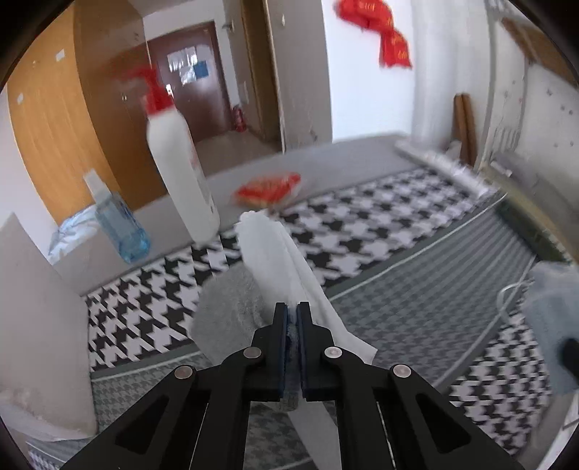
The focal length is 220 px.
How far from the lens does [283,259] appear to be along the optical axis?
130 millimetres

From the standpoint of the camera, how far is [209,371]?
7.1cm

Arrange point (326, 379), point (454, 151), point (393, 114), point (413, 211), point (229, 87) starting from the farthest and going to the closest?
point (229, 87), point (454, 151), point (393, 114), point (413, 211), point (326, 379)

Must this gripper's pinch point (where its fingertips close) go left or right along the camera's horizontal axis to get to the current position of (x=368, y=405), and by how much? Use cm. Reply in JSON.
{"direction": "right", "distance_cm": 2.3}

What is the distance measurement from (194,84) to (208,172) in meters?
1.777

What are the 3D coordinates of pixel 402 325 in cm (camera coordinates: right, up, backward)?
(8.6, -5.7, -14.8)

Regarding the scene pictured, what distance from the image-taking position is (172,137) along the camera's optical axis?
0.153m

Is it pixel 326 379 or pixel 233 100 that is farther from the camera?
pixel 233 100

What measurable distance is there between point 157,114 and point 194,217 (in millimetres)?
112

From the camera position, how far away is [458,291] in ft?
0.515

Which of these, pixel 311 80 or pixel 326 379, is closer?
pixel 326 379

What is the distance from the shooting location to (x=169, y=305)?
0.606 feet

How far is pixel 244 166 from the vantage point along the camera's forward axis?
359mm

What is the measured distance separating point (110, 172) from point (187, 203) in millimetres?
1178

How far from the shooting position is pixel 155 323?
0.563ft

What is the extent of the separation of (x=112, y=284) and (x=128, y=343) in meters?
0.098

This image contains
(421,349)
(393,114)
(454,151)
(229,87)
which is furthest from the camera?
(229,87)

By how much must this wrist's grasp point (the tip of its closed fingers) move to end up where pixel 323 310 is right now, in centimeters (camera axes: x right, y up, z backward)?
(2.0, -0.2, -0.5)

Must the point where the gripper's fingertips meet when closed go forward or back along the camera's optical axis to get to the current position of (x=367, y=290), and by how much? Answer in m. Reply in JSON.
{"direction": "forward", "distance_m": 0.044}

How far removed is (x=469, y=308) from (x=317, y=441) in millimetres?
162

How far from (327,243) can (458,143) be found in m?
2.158

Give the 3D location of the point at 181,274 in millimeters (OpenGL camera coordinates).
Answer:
(-112, -24, -209)

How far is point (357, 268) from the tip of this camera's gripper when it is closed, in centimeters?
8.6

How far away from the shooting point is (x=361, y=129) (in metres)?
1.199

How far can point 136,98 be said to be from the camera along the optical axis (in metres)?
1.357

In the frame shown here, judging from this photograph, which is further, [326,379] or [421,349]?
[421,349]

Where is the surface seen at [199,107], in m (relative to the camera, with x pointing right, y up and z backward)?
(-1.414, 2.222, -2.707)
